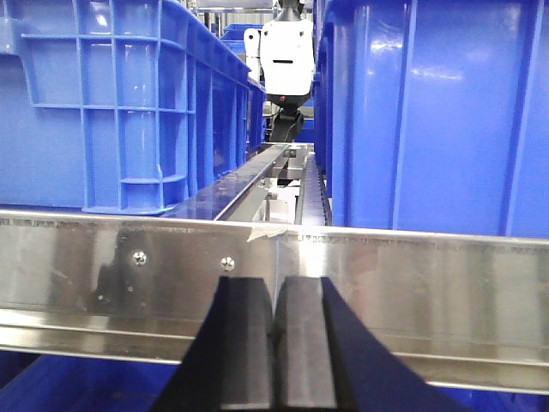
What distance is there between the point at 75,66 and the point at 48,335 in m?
0.186

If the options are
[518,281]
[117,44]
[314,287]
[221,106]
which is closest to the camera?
[314,287]

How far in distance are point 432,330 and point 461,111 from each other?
0.434 ft

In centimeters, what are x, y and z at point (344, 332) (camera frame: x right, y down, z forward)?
(1.4, 2.8, 8.6)

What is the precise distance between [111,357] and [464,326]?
0.722 feet

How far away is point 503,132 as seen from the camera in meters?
0.257

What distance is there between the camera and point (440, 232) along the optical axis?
0.252m

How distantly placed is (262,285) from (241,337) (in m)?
0.020

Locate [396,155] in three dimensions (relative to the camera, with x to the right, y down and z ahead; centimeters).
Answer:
(7.6, -2.3, 26.3)

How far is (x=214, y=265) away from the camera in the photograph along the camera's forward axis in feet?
0.871

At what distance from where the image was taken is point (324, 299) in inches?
3.86

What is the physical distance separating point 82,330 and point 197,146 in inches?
7.73

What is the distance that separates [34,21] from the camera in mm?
298

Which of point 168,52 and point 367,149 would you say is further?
point 168,52

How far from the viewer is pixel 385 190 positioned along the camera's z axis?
272 mm

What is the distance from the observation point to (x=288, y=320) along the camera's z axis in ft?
0.298

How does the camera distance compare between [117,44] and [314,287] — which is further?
[117,44]

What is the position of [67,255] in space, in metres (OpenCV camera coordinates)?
(-0.129, 0.039, 0.268)

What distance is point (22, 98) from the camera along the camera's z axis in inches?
12.38

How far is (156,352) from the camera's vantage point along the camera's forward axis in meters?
0.275

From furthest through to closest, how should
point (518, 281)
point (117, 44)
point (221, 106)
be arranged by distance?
point (221, 106) → point (117, 44) → point (518, 281)

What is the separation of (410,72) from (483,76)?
43 mm

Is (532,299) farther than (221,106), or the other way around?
(221,106)
